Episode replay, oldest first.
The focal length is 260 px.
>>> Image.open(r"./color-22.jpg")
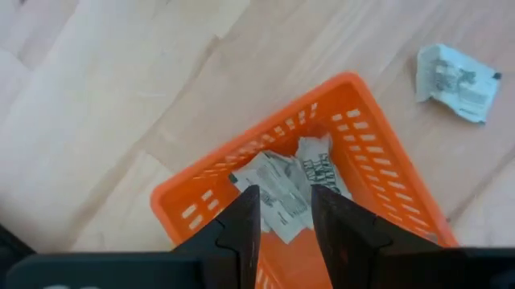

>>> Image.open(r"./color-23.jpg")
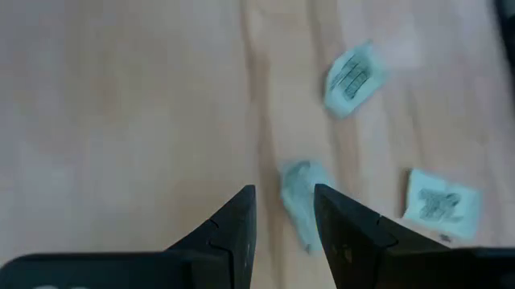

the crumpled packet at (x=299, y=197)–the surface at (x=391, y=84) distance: 10.7 cm.
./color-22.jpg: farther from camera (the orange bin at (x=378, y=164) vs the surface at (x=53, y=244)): The surface at (x=53, y=244).
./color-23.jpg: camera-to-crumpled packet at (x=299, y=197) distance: 14.7 cm.
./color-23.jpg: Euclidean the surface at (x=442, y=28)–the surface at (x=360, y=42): 8.3 cm.
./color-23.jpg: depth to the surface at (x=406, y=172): 17.4 cm.
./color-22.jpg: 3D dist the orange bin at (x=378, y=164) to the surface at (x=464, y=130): 7.7 cm.
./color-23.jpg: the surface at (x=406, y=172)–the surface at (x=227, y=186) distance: 12.1 cm.
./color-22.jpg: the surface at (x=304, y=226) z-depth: 16.1 cm.
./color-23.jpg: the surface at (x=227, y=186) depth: 14.1 cm.
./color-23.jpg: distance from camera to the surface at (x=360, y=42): 18.1 cm.
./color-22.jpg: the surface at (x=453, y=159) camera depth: 16.8 cm.
